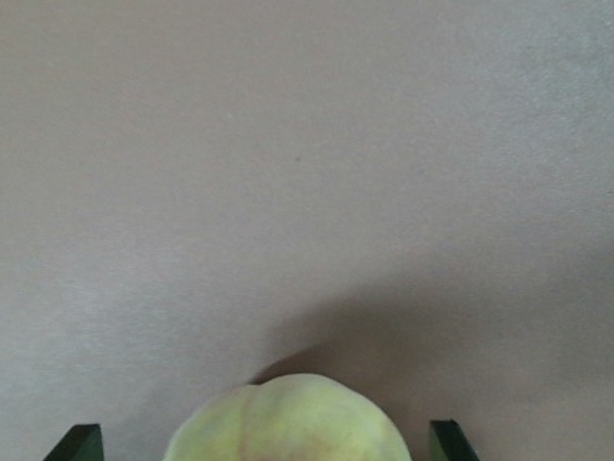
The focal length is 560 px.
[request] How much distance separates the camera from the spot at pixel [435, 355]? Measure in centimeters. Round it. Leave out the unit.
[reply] 19
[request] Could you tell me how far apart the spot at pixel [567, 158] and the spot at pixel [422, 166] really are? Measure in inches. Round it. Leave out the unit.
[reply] 2
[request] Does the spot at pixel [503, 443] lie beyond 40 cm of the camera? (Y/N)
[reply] N
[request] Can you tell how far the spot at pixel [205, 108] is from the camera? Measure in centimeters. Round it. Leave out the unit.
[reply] 20
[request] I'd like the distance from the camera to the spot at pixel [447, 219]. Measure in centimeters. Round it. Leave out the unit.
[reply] 19
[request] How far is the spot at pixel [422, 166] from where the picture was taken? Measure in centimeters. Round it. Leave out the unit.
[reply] 19
